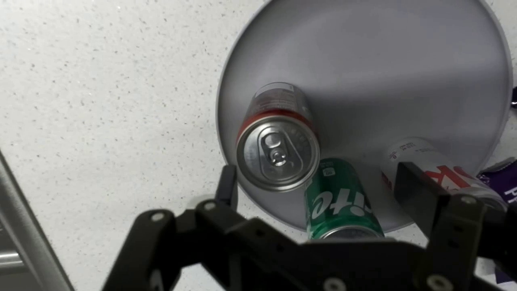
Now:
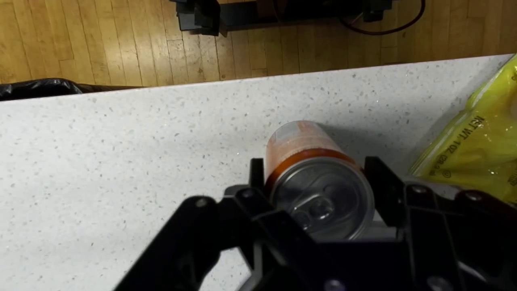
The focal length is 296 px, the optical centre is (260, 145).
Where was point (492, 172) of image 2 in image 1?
out of view
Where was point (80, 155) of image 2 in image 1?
out of view
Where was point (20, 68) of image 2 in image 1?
out of view
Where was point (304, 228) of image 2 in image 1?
moved
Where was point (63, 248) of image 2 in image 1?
[67, 24]
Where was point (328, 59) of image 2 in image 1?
out of view
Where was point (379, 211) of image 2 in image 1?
on the gripper
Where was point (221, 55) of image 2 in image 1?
out of view
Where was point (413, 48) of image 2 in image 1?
out of view
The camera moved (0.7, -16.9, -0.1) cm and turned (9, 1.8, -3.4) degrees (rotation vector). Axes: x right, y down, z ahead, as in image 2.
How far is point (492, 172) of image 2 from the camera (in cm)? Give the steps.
Same point in image 1: out of view, so can't triangulate
Depth: about 23.1 cm
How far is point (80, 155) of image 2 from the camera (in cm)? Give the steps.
Same point in image 1: out of view, so can't triangulate
Depth: about 25.2 cm
